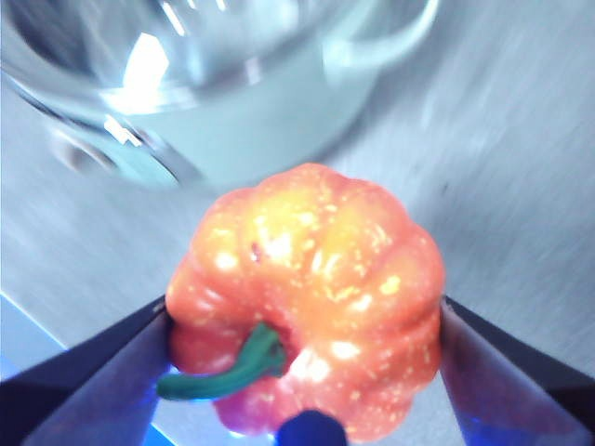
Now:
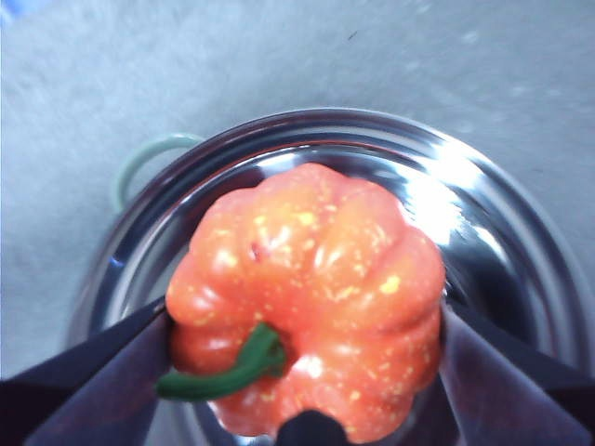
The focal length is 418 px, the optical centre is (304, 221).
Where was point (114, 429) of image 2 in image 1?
on the gripper
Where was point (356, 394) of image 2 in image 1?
moved
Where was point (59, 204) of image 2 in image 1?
out of view
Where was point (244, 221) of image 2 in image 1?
moved
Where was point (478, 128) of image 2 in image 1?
out of view
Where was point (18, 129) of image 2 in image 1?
out of view
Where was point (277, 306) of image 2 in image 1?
moved
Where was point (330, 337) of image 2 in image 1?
moved
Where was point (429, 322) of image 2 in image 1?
moved
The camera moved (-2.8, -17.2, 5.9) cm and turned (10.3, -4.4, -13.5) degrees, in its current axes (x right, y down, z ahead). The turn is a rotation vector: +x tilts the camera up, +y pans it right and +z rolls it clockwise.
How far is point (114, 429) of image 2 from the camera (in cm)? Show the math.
Match in image 1: it moves with the camera, so can't triangulate
Depth ≈ 9.8 cm
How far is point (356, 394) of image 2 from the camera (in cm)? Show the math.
Match in image 1: it moved, so can't triangulate
Depth ≈ 11.0 cm
